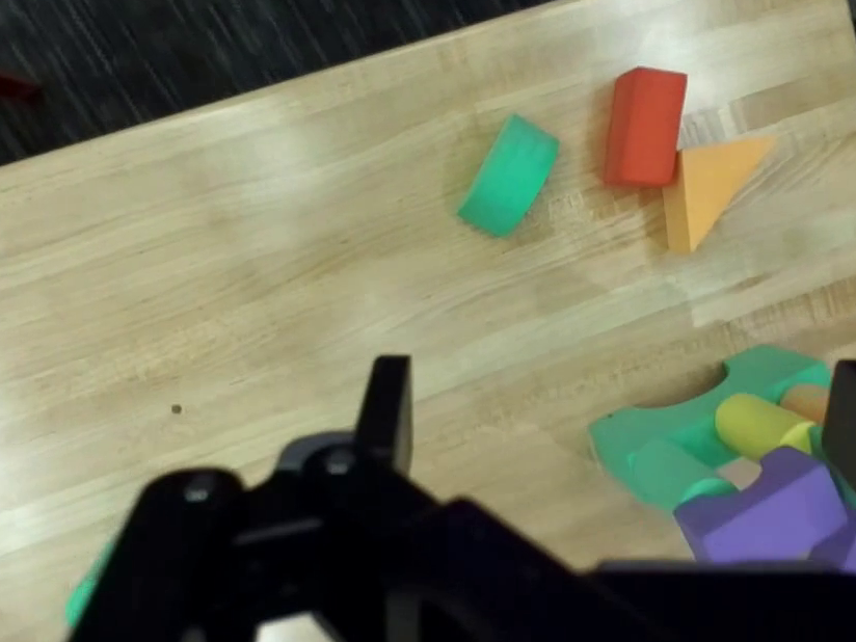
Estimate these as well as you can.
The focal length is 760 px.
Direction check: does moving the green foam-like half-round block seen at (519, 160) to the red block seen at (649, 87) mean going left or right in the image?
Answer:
Right
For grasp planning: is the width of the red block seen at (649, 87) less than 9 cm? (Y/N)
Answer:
Y
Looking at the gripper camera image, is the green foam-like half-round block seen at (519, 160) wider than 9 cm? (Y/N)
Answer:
N
